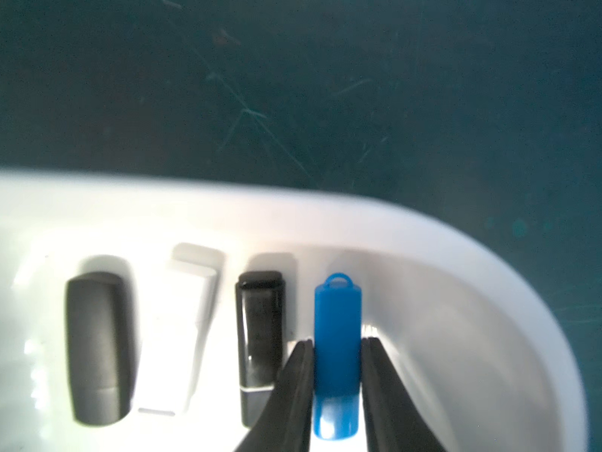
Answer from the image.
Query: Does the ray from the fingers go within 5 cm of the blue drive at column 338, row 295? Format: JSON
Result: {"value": true}
